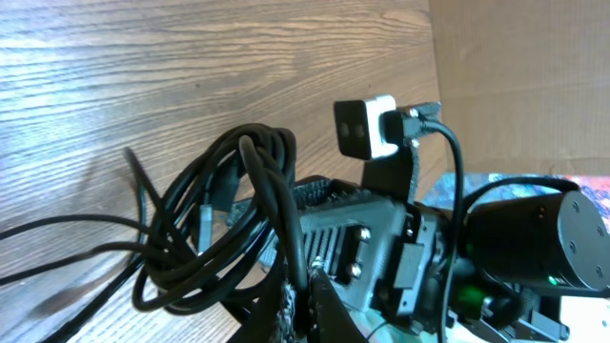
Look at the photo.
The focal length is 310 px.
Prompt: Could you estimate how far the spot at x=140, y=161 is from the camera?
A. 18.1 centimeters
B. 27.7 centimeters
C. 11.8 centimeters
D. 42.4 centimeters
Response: B

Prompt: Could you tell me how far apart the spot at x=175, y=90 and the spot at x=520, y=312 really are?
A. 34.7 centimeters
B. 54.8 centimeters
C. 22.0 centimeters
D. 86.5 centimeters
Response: A

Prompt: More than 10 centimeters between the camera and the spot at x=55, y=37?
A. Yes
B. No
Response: A

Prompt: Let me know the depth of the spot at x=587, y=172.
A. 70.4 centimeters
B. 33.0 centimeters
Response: A

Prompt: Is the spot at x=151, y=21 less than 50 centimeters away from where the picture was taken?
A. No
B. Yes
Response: B

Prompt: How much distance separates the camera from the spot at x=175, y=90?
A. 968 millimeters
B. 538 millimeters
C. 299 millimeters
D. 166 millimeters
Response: C

